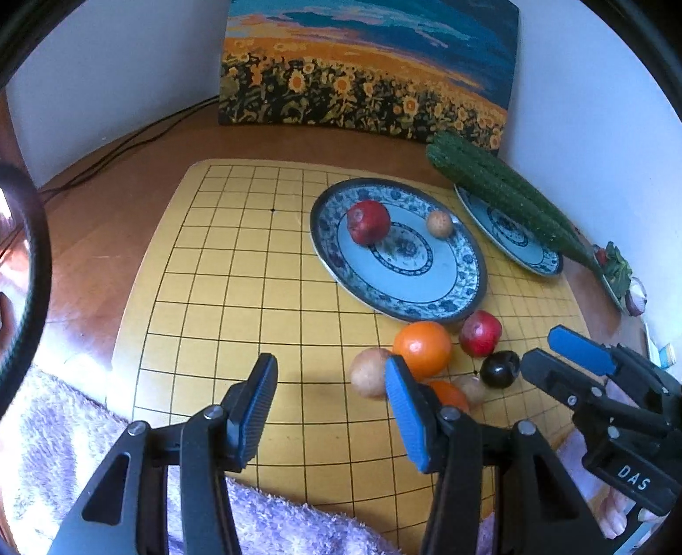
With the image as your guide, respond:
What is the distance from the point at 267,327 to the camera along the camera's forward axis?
149 millimetres

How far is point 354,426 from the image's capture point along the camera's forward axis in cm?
12.7

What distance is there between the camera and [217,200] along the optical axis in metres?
0.202

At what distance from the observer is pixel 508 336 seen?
187 millimetres

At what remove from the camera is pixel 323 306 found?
0.166 meters

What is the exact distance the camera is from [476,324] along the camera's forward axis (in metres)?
0.154

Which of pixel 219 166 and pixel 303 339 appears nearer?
pixel 303 339

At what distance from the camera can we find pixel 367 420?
0.130 metres

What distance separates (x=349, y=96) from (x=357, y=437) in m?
0.391

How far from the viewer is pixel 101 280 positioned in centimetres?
13.7

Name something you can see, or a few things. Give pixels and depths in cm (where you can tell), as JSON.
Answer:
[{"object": "dark plum", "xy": [500, 368], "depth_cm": 14.0}, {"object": "blue-patterned plate", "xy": [468, 295], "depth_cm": 18.8}, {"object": "small tan fruit", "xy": [440, 223], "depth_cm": 21.4}, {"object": "purple fluffy cloth", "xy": [78, 453]}, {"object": "red fruit", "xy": [368, 216], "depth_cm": 18.1}]

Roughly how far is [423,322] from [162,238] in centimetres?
19.0

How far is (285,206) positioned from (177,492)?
0.693ft

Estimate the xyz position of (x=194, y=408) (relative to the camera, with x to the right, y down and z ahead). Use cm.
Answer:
(-7.6, 6.7, 11.1)

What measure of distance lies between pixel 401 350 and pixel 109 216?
10.33 inches

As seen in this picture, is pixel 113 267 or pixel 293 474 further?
pixel 113 267

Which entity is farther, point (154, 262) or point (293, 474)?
point (154, 262)

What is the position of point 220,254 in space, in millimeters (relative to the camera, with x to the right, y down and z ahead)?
(-82, -16, 171)
